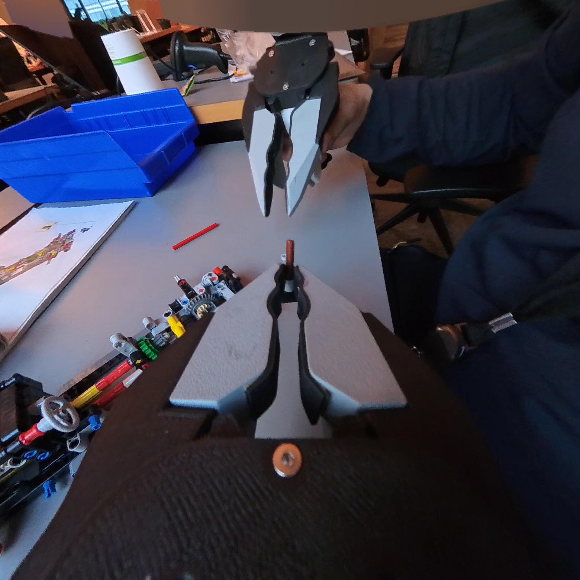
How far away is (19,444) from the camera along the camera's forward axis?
12.9 centimetres

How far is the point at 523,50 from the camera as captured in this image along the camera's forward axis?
0.675m

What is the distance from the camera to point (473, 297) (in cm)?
19.7

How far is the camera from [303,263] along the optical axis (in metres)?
0.254

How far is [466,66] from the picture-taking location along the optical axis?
723mm

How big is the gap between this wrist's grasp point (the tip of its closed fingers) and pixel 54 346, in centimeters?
24.6

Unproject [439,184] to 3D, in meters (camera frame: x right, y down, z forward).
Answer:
(0.211, -0.149, 0.345)

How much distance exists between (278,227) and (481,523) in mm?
288

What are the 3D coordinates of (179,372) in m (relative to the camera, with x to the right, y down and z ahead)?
(-0.033, 0.025, 0.072)

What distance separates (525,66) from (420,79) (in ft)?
0.316

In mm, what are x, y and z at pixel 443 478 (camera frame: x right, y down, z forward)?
(30, 37, 48)

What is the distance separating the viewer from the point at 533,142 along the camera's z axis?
10.80 inches

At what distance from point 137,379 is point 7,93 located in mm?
2633

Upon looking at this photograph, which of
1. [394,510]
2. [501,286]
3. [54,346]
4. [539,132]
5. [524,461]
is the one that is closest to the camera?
[394,510]

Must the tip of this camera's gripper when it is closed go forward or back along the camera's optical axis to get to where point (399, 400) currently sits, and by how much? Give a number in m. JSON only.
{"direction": "back", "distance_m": 0.087}

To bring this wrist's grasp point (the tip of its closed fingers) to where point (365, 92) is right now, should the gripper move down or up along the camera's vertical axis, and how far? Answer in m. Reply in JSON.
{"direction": "up", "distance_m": 0.207}

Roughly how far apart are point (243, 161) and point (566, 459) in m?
0.505

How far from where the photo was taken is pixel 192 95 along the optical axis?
540 millimetres

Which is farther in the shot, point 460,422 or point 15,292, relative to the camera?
point 15,292

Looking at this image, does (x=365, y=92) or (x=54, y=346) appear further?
(x=365, y=92)

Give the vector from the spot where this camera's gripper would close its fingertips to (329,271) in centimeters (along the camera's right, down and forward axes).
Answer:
(3.9, -0.3, 8.9)

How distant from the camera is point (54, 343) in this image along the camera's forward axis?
0.761ft

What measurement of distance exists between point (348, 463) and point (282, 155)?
0.958 ft

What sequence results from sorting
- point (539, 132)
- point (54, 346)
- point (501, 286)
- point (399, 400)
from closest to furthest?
point (399, 400) → point (501, 286) → point (54, 346) → point (539, 132)

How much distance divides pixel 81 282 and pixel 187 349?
298 mm

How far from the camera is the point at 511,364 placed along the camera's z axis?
0.517 feet

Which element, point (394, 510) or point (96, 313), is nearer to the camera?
point (394, 510)
